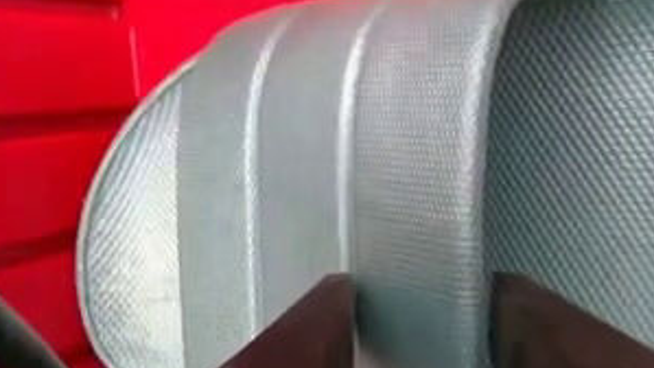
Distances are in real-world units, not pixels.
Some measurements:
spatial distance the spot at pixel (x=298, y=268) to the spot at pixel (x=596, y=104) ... 6 cm.
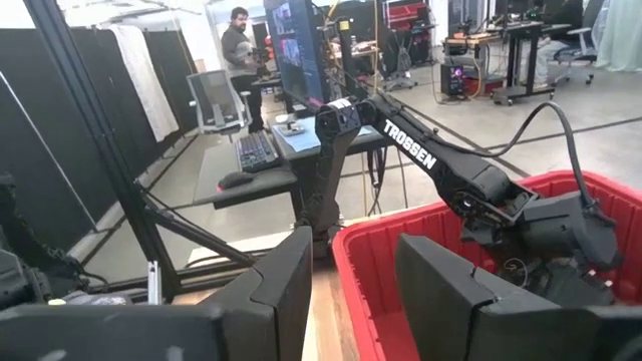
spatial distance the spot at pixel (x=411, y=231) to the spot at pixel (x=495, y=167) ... 18 cm.
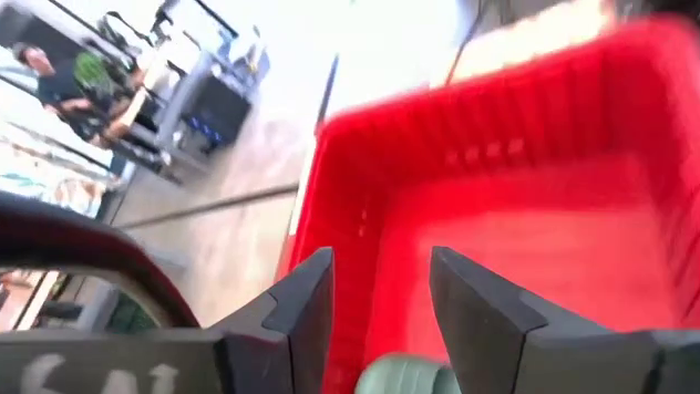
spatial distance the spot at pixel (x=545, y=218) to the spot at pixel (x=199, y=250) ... 280 cm.
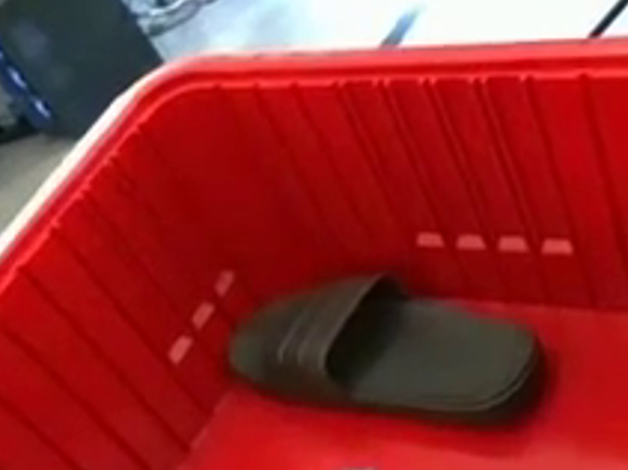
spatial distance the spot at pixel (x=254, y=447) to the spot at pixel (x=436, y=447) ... 13 cm.
